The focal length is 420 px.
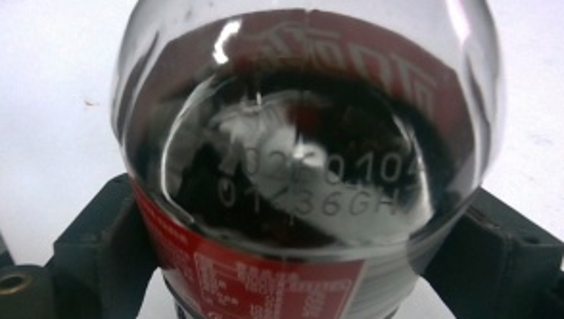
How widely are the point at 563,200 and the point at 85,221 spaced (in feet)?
0.803

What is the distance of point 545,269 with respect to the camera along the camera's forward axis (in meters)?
0.077

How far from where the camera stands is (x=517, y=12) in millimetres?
348

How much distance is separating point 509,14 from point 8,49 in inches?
15.69

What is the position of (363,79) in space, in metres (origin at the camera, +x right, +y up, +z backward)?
(0.013, 0.013, -0.069)

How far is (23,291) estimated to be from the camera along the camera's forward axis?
0.061 meters

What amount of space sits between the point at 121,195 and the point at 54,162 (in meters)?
0.192

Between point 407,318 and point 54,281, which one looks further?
point 407,318

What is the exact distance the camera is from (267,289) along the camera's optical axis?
0.220 feet

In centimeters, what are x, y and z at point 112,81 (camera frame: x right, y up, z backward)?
(-12.2, 5.6, -29.2)

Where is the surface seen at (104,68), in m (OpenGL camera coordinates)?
(-0.133, 0.068, -0.303)

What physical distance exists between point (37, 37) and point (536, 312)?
37.3 centimetres

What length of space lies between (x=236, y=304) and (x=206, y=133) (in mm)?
30

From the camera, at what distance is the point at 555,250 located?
0.076m

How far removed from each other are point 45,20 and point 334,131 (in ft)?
1.204

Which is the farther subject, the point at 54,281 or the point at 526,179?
the point at 526,179

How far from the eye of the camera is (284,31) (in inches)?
2.75

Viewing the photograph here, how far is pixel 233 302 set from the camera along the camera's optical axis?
72 millimetres

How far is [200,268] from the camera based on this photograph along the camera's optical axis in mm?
69

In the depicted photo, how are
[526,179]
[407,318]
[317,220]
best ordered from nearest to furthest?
[317,220] → [407,318] → [526,179]

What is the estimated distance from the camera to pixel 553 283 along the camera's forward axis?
0.077 metres

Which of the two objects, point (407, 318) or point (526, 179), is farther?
point (526, 179)

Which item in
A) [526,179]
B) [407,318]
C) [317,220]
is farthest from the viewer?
[526,179]
